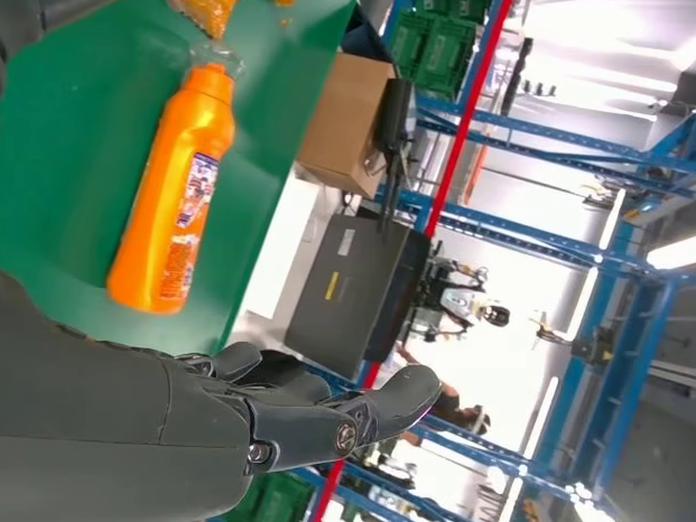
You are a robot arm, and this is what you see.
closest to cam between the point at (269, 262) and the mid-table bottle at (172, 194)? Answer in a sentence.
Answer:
Of the mid-table bottle at (172, 194) and the point at (269, 262), the one nearer the lens is the mid-table bottle at (172, 194).
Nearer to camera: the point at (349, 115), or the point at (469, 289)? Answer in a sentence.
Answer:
Comparing the point at (349, 115) with the point at (469, 289), the nearer to the camera is the point at (349, 115).
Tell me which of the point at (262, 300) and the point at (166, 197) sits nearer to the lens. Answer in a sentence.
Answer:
Comparing the point at (262, 300) with the point at (166, 197), the nearer to the camera is the point at (166, 197).
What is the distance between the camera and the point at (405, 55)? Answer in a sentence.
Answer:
The z-distance from the camera to the point at (405, 55) is 247.6 cm.
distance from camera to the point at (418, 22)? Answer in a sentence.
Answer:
The z-distance from the camera to the point at (418, 22) is 246.0 cm.
